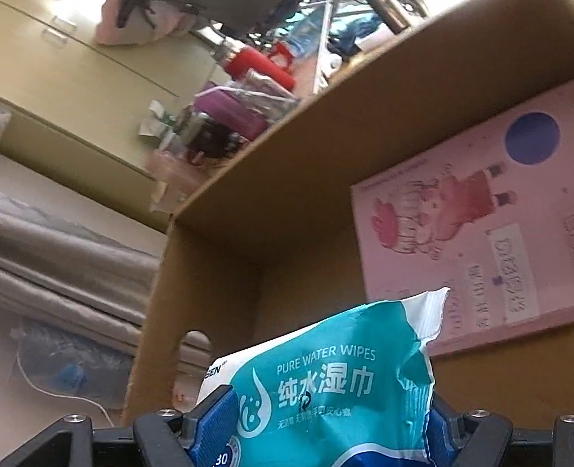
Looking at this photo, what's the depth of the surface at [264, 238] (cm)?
40.2cm
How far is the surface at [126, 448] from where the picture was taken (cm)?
8.3cm
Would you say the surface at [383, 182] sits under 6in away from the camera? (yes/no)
no
